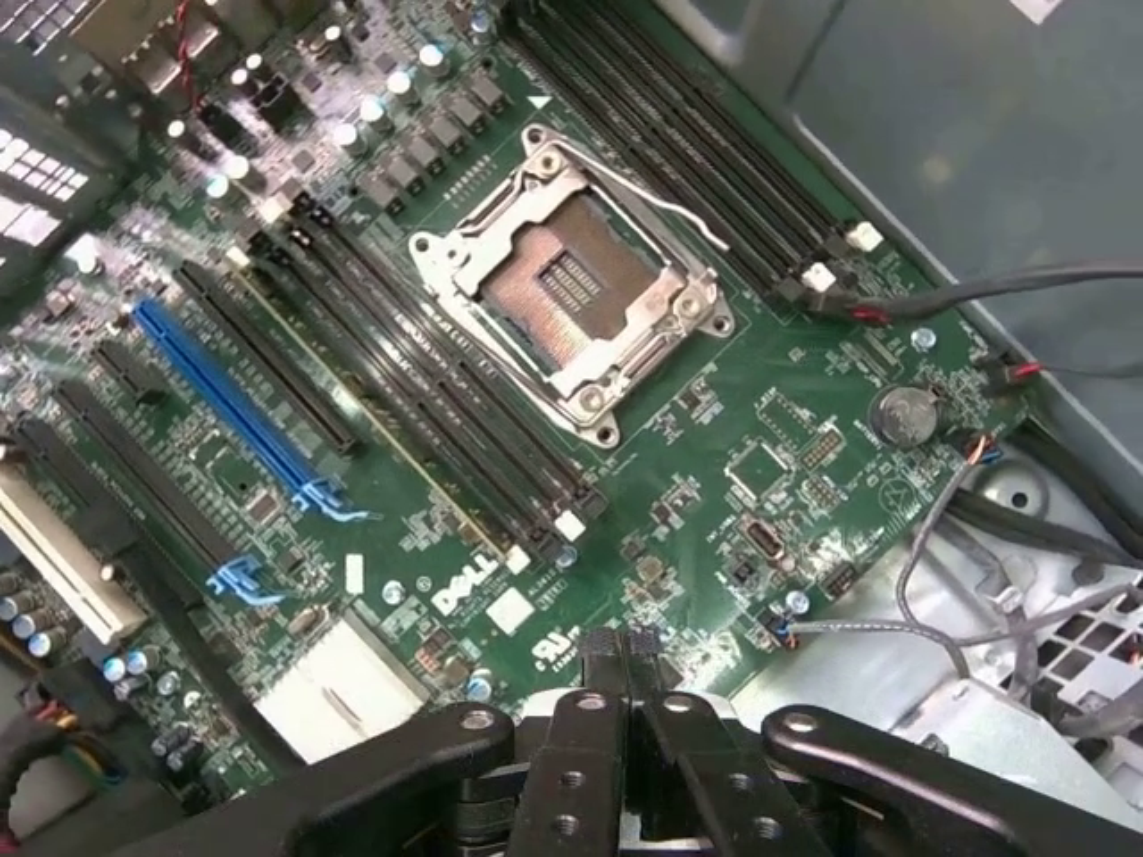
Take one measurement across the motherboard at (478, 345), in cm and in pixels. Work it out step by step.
Physical span ≈ 31.0 cm
Edge pixels: (130, 705), (731, 86)
Span in pixels = √((731 − 130)² + (705 − 86)²) = 863 px
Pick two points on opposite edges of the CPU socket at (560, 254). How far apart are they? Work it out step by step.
Physical span ≈ 8.3 cm
Edge pixels: (496, 188), (661, 359)
Span in pixels = √((661 − 496)² + (359 − 188)²) = 238 px
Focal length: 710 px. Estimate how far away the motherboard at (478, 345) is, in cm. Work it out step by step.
Depth = focal length × physical span / span in pixels = 710 × 31.0 / 863 = 25.5 cm
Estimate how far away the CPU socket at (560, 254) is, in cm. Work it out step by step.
Depth = focal length × physical span / span in pixels = 710 × 8.3 / 238 = 24.8 cm
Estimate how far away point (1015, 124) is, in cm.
17.0
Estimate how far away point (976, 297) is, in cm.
17.9
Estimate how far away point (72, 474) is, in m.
0.247
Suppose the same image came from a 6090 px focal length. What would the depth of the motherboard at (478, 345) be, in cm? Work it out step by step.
Depth = focal length × physical span / span in pixels = 6090 × 31.0 / 863 = 218.8 cm
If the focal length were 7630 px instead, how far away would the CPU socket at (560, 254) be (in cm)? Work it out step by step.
Depth = focal length × physical span / span in pixels = 7630 × 8.3 / 238 = 266.1 cm
